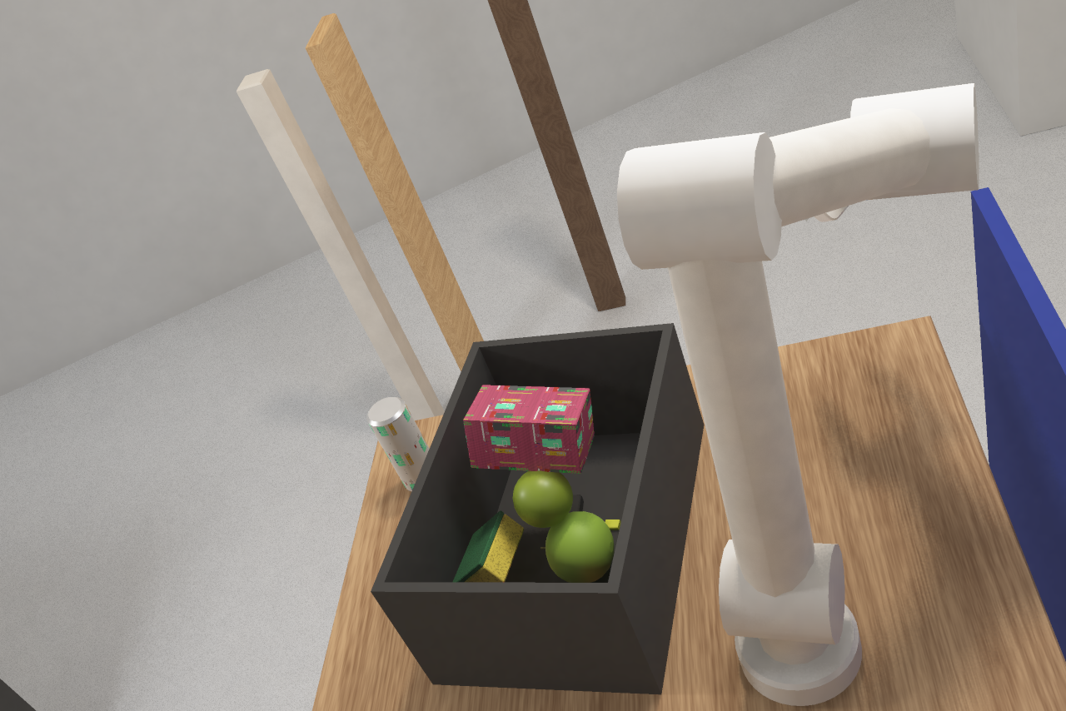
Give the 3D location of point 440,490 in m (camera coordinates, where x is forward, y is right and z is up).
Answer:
(1.167, -0.104, -0.153)

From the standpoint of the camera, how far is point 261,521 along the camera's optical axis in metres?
2.809

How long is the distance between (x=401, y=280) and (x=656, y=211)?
2867 millimetres

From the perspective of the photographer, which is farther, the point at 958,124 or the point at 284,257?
the point at 284,257

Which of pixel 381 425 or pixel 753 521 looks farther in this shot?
pixel 381 425

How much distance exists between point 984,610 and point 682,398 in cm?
39.3

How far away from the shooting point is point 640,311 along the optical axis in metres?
2.982

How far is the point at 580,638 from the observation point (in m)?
1.002

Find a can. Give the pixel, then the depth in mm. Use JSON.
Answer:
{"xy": [399, 438], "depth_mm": 1315}

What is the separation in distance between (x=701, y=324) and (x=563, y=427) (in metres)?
0.348

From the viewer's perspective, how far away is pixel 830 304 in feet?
9.007

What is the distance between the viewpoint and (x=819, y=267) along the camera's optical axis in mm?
2876

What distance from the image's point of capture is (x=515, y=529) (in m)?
1.186

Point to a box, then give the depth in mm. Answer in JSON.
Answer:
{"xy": [530, 429], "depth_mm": 1108}

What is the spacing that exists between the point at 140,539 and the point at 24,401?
3.764 ft

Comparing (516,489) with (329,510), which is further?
(329,510)

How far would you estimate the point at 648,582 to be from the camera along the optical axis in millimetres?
1028

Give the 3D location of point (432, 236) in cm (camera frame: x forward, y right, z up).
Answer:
(244.7, -23.8, 28.4)

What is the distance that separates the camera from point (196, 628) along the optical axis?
2.576m
